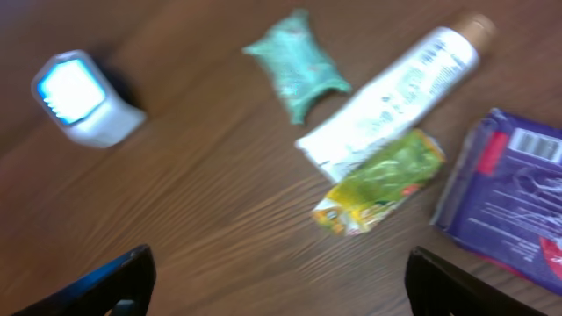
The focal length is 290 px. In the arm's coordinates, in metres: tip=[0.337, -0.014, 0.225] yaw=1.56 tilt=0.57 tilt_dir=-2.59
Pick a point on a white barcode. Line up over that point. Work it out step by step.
White barcode: at (529, 143)
Where the gripper would land: (346, 200)
Error right in the picture ≈ 0.146 m
Error up in the picture ≈ 0.053 m
Picture right, in the arm's axes = (cos(yaw), sin(yaw)) = (cos(1.56), sin(1.56)) = (0.011, 1.000)
Picture up, in the arm's axes = (-sin(yaw), cos(yaw)) = (-1.000, 0.011)
Move = error right · picture right + error up · picture up = 0.146 · (0.011, 1.000) + 0.053 · (-1.000, 0.011) = (-0.051, 0.147) m
Goal = tip + move = (0.337, -0.014) + (-0.051, 0.147) = (0.286, 0.133) m
Distance to move = √((-0.051)² + 0.147²) = 0.156 m
Lined up before moving (within 0.02 m)? 0.156 ≥ 0.02, so no
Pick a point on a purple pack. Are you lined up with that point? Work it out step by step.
Purple pack: at (498, 214)
Where the gripper would land: (346, 200)
Error right in the picture ≈ 0.123 m
Error up in the picture ≈ -0.005 m
Picture right, in the arm's axes = (cos(yaw), sin(yaw)) = (cos(1.56), sin(1.56)) = (0.011, 1.000)
Picture up, in the arm's axes = (-sin(yaw), cos(yaw)) = (-1.000, 0.011)
Move = error right · picture right + error up · picture up = 0.123 · (0.011, 1.000) + (-0.005) · (-1.000, 0.011) = (0.006, 0.123) m
Goal = tip + move = (0.337, -0.014) + (0.006, 0.123) = (0.343, 0.109) m
Distance to move = √(0.006² + 0.123²) = 0.123 m
Lined up (within 0.02 m)? 0.123 ≥ 0.02, so no
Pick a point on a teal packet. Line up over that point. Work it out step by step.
Teal packet: at (299, 67)
Where the gripper would land: (346, 200)
Error right in the picture ≈ -0.056 m
Error up in the picture ≈ 0.154 m
Picture right, in the arm's axes = (cos(yaw), sin(yaw)) = (cos(1.56), sin(1.56)) = (0.011, 1.000)
Picture up, in the arm's axes = (-sin(yaw), cos(yaw)) = (-1.000, 0.011)
Move = error right · picture right + error up · picture up = -0.056 · (0.011, 1.000) + 0.154 · (-1.000, 0.011) = (-0.155, -0.054) m
Goal = tip + move = (0.337, -0.014) + (-0.155, -0.054) = (0.182, -0.068) m
Distance to move = √((-0.155)² + (-0.054)²) = 0.164 m
Lined up before moving (within 0.02 m)? 0.164 ≥ 0.02, so no
